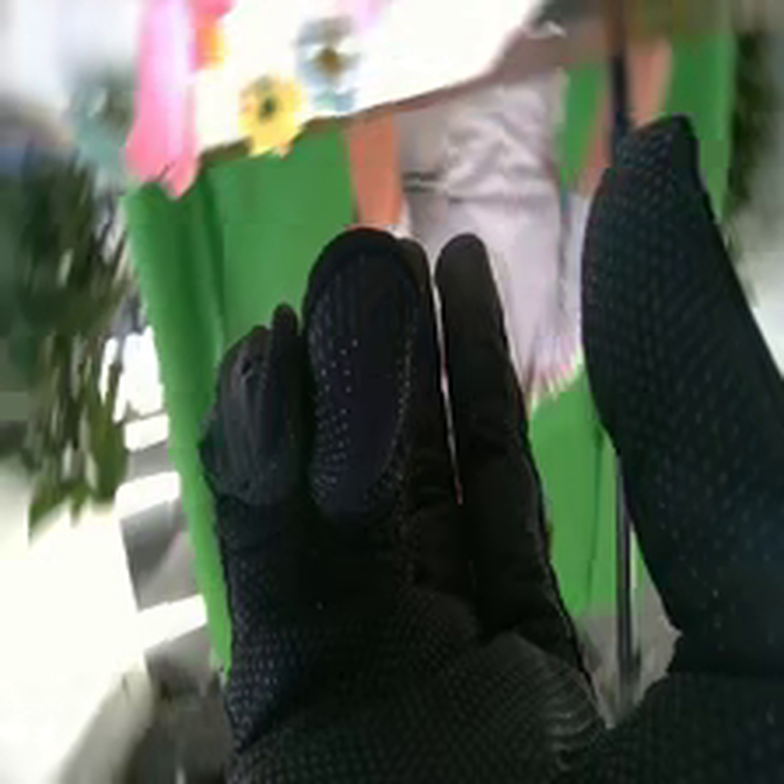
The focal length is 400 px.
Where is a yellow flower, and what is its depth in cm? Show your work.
Pixel: (271, 113)
Edges: (243, 115), (302, 115)
Apparent span = 302 − 243 = 59 px
Physical span ≈ 3.8 cm
Depth = focal length × physical span ÷ apparent span = 400 × 3.8 ÷ 59 = 25.8 cm
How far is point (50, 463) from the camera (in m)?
2.186
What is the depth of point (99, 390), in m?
2.293
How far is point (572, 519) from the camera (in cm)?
148.9
